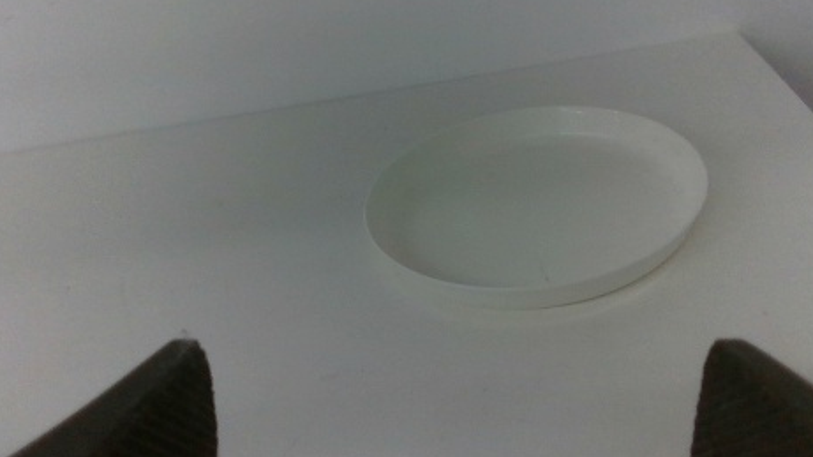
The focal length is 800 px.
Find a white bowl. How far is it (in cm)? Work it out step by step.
Position in the image: (535, 203)
Endpoints: (365, 218), (705, 199)
Span in pixels = √((705 − 365)² + (218 − 199)²) = 341 px
Real span ≈ 18.0 cm
Distance = focal length × real span ÷ span in pixels = 800 × 18.0 ÷ 341 = 42.2 cm
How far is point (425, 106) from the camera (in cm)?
60.0
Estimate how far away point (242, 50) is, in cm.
61.6
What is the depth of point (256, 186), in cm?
54.1
